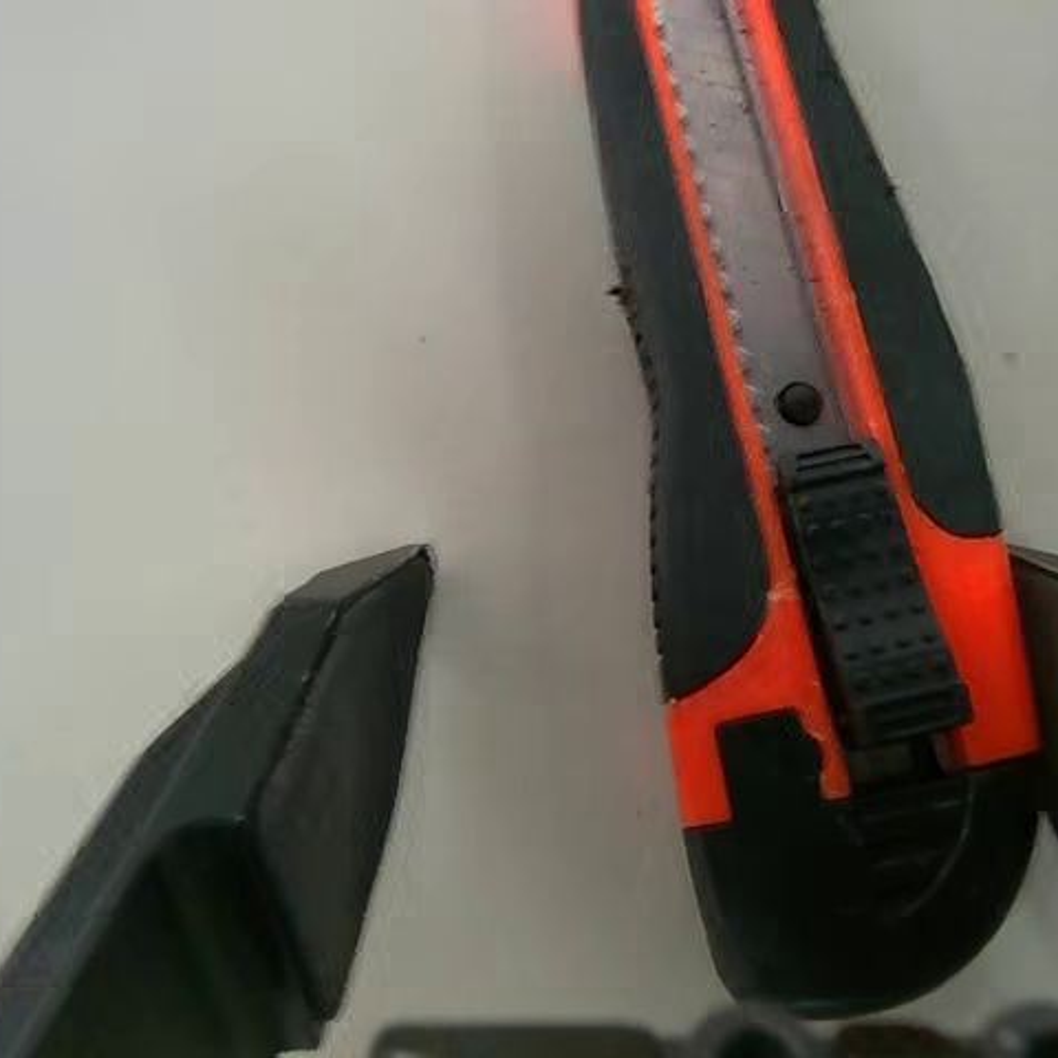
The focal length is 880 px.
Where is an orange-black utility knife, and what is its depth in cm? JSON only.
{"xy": [849, 717], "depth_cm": 8.1}
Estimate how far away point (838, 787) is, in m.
0.081
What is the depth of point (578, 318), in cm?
10.5
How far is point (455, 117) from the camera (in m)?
0.112
